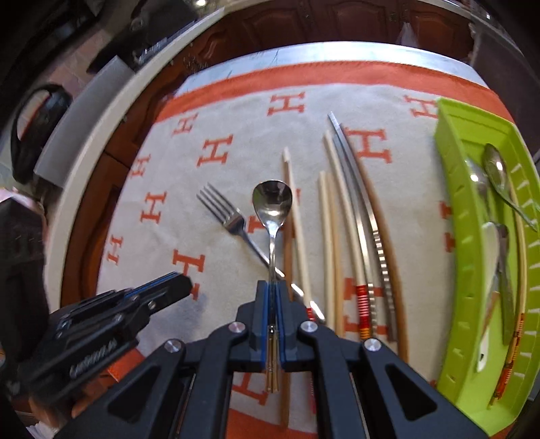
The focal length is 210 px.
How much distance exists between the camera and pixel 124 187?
302 millimetres

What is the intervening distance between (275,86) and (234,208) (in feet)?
0.648

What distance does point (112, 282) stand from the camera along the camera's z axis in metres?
0.242

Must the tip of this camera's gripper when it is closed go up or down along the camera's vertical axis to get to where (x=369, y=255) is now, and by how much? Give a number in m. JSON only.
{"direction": "up", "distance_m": 0.019}

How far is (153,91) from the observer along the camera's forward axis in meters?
0.377

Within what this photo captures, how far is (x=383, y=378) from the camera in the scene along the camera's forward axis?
0.154ft

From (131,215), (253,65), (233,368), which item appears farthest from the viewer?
(253,65)

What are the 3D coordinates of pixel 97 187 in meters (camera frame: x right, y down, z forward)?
(-0.365, -0.096, 0.313)

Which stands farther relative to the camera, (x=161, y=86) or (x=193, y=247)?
(x=161, y=86)

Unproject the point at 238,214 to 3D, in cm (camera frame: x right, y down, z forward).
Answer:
(-3.1, -1.7, 19.1)

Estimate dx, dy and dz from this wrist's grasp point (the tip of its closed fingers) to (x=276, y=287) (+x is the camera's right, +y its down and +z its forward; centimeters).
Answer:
(0.2, -0.6, -1.5)

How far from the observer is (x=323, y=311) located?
144 mm

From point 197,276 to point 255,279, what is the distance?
62 millimetres

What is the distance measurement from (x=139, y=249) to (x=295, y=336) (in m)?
0.245

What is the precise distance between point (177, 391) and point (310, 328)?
0.058m

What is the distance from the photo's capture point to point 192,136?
26.5 cm

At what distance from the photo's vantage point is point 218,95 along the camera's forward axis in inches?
11.12

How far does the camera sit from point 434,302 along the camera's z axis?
0.115 m

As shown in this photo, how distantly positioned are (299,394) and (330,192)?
0.172 m

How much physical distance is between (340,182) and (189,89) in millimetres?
403

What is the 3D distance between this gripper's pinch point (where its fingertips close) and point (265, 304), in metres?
0.034

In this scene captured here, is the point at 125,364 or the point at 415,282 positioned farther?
the point at 125,364

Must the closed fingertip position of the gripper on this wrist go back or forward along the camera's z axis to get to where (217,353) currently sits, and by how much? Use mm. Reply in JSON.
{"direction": "back", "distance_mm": 67}

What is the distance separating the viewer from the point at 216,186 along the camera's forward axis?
0.216 meters

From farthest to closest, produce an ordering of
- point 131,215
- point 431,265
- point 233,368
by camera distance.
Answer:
1. point 131,215
2. point 431,265
3. point 233,368

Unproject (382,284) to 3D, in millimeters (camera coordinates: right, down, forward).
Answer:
(83, 39, 134)

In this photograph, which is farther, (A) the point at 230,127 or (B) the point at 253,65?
(B) the point at 253,65
